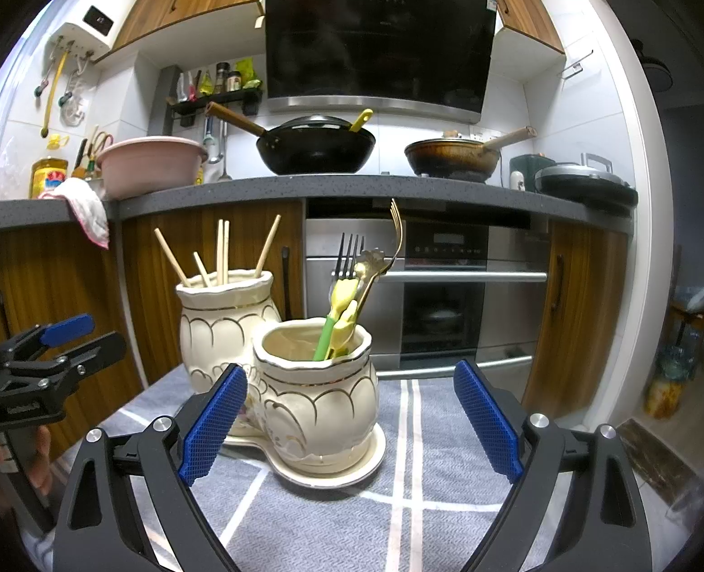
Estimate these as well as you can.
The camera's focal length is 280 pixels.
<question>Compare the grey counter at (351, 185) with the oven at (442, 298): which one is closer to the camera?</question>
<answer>grey counter</answer>
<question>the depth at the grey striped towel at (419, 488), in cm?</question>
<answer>17.3</answer>
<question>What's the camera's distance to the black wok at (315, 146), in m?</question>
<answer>0.660</answer>
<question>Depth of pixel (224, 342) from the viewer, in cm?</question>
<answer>18.1</answer>
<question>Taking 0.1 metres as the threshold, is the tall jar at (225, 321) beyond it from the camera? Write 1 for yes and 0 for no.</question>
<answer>1</answer>
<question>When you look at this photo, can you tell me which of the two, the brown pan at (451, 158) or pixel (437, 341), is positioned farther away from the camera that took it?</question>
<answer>brown pan at (451, 158)</answer>
